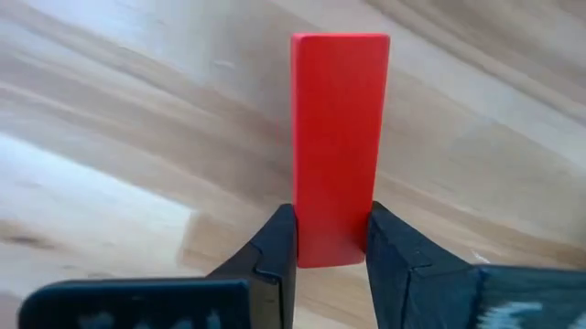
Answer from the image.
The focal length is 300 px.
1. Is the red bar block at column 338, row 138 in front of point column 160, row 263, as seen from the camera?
Yes
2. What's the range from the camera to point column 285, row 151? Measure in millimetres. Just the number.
121
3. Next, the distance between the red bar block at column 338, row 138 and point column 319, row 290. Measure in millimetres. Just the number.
98
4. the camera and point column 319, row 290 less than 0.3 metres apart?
Yes
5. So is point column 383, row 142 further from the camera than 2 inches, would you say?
Yes
